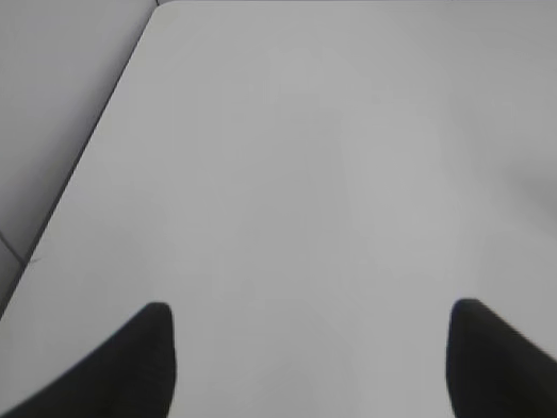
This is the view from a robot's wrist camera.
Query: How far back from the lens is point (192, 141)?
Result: 53.2 cm.
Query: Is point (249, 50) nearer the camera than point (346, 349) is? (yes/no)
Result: No.
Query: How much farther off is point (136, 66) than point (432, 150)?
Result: 13.9 cm.
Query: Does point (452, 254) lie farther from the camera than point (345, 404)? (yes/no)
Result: Yes.
